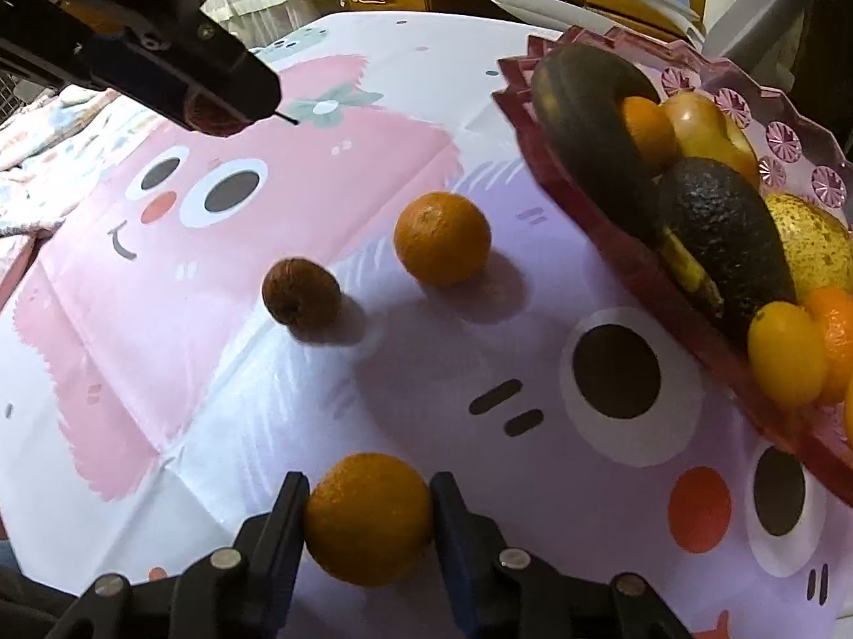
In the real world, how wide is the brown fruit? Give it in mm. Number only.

35

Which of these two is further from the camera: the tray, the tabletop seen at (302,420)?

tabletop

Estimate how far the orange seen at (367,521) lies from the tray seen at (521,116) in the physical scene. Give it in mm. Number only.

136

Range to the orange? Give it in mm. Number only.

98

